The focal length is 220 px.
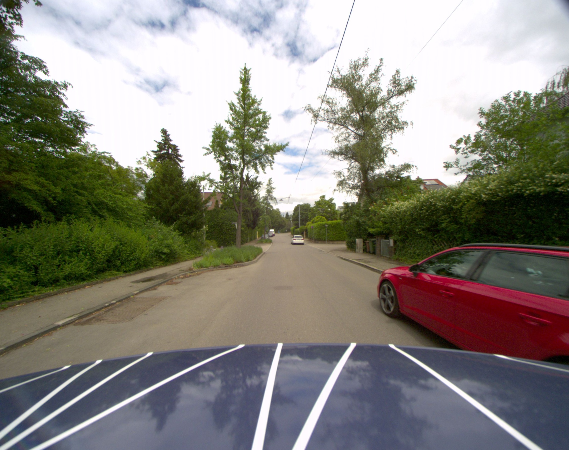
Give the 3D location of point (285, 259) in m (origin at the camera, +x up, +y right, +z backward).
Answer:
(-2.30, 0.03, -14.27)

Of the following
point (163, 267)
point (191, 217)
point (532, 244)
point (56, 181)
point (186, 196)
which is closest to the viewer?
point (532, 244)

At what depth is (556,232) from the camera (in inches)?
200

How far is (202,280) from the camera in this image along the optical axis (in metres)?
7.92

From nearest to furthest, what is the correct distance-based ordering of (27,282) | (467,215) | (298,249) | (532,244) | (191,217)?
(27,282) < (532,244) < (467,215) < (191,217) < (298,249)

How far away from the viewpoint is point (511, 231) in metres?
6.16

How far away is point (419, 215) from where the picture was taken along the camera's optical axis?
9816mm

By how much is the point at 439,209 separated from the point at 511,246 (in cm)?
270

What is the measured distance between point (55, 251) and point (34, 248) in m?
0.73

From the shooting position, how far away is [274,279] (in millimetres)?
7889

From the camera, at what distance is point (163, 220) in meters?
16.3

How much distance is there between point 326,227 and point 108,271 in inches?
1123

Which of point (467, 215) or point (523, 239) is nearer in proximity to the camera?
point (523, 239)

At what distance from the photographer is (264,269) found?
33.2 feet

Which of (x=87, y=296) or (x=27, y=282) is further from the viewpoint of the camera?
(x=87, y=296)

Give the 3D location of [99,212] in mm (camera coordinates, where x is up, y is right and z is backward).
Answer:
(624, -9530, -10993)

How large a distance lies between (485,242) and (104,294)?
38.1 feet

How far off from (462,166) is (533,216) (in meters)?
4.70

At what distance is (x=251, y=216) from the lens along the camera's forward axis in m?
38.2

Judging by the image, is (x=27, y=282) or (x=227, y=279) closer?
(x=27, y=282)

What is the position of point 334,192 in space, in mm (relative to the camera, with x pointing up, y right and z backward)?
(3016, 4636, -20553)

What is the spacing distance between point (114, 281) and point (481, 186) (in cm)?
1211

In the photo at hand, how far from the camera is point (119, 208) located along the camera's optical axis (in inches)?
430
